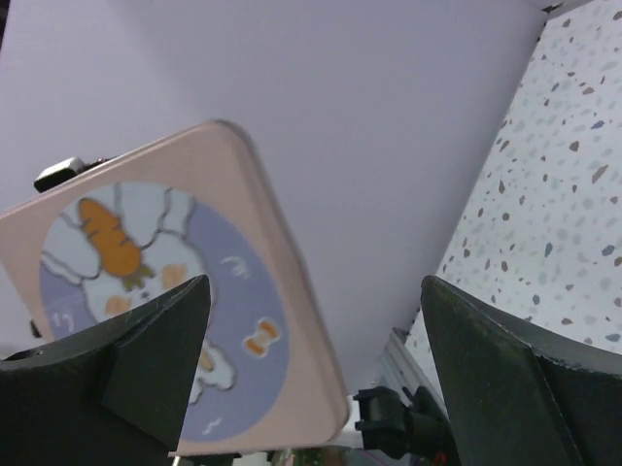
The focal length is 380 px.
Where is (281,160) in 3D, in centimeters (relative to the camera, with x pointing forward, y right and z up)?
(76.6, -7.5, 15.7)

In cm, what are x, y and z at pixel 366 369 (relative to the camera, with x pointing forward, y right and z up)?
(91.1, 11.5, -31.2)

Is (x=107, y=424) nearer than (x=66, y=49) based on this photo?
Yes

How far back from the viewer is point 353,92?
749 millimetres

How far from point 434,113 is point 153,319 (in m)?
0.788

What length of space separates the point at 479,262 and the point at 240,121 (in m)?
0.516

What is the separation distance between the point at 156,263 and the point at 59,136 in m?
0.680

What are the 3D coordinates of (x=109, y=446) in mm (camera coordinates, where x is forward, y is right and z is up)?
(78, -43, -43)

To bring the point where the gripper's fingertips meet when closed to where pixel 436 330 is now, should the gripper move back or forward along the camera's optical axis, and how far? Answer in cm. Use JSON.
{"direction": "back", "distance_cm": 1.9}

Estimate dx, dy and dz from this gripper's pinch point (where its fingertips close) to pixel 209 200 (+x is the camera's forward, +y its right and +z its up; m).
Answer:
(0.033, -0.051, 0.036)

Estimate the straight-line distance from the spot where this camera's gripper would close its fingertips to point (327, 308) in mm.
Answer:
723

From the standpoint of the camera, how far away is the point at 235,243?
0.186 m

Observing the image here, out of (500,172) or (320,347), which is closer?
(320,347)

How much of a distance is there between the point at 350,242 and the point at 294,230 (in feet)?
0.401

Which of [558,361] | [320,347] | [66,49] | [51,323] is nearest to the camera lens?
[558,361]

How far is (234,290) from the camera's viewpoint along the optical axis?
19.3 centimetres

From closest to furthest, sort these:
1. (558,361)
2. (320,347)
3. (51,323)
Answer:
(558,361)
(320,347)
(51,323)

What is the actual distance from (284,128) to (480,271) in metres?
0.452

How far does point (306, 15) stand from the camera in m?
0.705

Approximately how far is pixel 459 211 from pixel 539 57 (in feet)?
1.062

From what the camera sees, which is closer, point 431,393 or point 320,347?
point 320,347

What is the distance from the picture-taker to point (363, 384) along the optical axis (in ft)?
3.017

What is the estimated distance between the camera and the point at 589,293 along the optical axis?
45.5 cm

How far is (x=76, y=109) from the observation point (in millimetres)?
700

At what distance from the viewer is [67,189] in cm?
19.9

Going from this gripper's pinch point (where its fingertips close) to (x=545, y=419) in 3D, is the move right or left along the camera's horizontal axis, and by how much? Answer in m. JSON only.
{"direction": "right", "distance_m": 0.043}

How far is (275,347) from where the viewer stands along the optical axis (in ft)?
0.646
